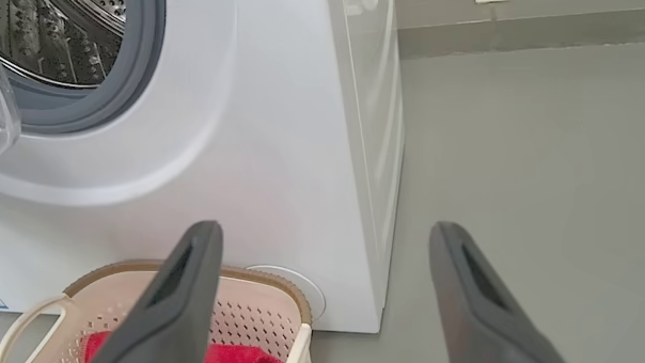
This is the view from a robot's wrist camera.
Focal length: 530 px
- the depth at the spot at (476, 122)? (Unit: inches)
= 39.9
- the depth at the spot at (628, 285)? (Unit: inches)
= 25.7
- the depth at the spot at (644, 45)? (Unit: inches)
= 45.7
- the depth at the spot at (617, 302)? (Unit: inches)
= 25.0
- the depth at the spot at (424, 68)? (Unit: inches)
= 48.4
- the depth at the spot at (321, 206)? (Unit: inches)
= 20.2
